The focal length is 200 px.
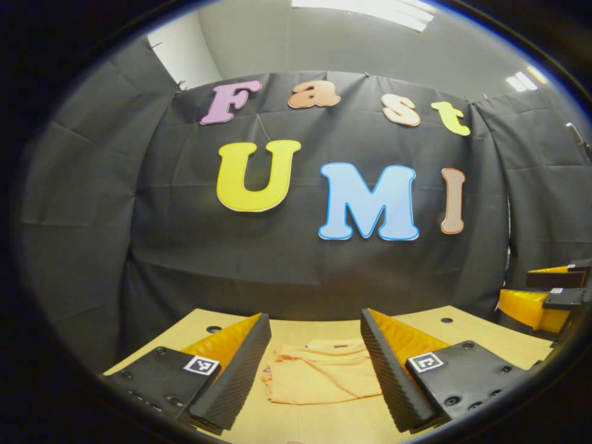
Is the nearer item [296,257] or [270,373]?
[270,373]

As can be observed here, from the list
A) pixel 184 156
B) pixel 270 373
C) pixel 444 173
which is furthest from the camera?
pixel 184 156

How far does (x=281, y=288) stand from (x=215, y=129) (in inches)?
35.46

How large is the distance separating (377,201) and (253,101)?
85.2cm

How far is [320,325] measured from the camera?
64.3 cm

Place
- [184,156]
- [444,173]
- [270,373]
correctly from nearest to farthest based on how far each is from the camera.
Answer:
[270,373]
[444,173]
[184,156]

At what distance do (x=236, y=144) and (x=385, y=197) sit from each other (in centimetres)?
70.0

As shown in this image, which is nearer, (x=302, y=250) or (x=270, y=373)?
(x=270, y=373)

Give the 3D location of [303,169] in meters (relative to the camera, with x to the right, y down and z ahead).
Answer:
(0.026, -0.245, 0.781)

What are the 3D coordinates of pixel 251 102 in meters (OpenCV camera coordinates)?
(-0.251, -0.716, 0.846)

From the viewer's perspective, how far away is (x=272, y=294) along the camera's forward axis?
2.340 feet

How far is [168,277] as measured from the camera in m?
0.733

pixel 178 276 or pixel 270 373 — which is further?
pixel 178 276

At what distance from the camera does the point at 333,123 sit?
30.23 inches

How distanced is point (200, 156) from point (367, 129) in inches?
31.00

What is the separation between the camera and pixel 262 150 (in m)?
0.812

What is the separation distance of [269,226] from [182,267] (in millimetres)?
443

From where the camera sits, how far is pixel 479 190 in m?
0.682

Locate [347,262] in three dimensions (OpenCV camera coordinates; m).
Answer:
(0.193, 0.174, 0.714)

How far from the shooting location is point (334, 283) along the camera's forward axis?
0.710 metres

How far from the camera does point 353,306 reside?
2.280 ft

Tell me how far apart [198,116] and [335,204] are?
0.939 m

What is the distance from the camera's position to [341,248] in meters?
0.721
